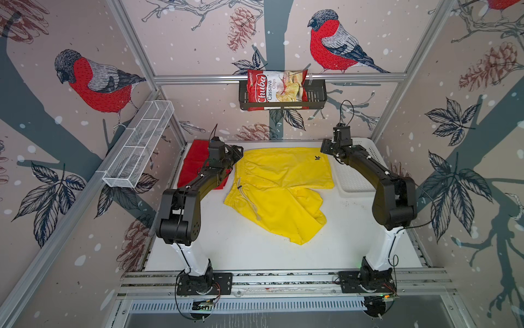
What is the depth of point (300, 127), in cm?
124.4
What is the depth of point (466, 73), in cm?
67.5
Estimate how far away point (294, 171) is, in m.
1.080
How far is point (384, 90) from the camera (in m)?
1.039
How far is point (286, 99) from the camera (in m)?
0.914
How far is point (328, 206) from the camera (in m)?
0.953
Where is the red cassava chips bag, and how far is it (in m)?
(264, 86), 0.907 m
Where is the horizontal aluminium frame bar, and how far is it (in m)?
(354, 77), 0.960 m
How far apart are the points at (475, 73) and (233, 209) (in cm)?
103.1
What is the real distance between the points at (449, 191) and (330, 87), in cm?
67.0
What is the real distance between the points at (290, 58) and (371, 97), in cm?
49.6
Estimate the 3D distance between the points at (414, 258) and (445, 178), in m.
0.346
